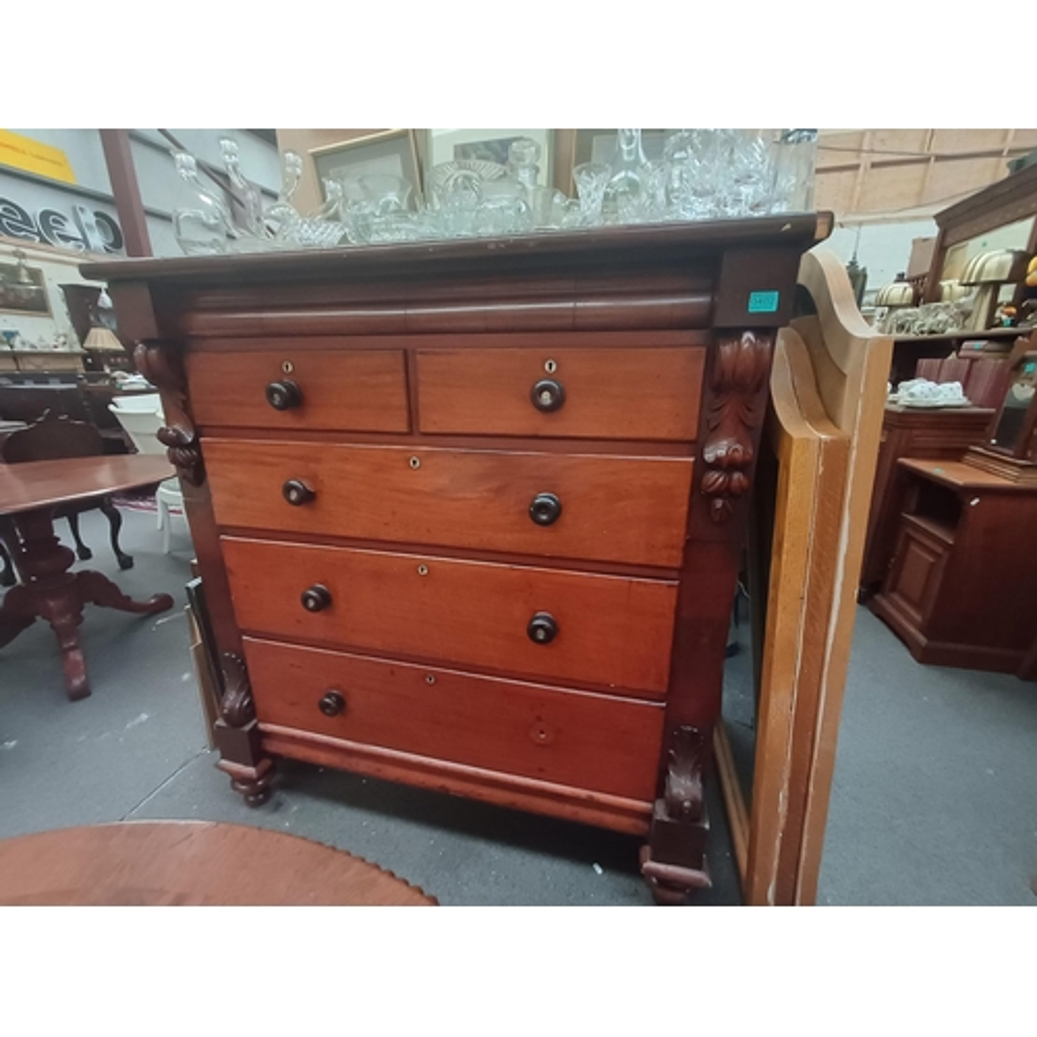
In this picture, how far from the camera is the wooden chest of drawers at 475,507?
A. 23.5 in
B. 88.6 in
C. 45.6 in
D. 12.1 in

C

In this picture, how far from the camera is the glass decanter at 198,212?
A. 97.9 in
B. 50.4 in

B

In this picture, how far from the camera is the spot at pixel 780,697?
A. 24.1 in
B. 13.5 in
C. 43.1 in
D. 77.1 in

C

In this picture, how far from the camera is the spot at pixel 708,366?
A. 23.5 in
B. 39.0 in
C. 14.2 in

B

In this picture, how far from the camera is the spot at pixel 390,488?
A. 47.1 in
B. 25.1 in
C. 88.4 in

A

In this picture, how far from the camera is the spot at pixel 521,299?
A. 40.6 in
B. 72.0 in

A

